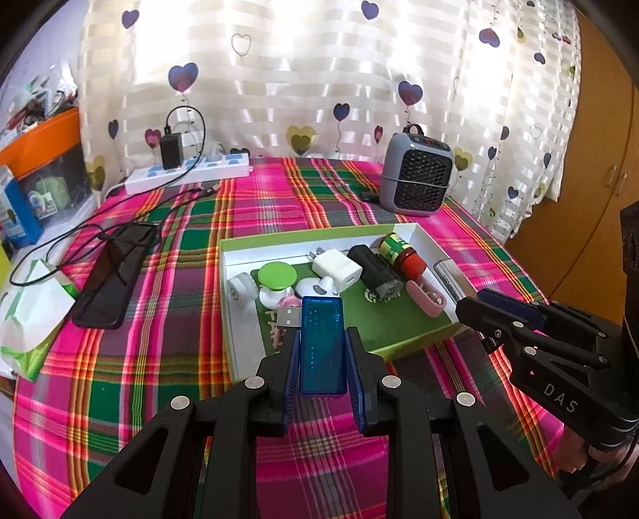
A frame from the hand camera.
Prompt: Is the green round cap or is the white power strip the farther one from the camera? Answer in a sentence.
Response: It's the white power strip.

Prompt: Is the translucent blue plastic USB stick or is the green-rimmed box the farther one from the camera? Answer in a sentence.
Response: It's the green-rimmed box.

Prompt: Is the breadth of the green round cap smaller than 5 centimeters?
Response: Yes.

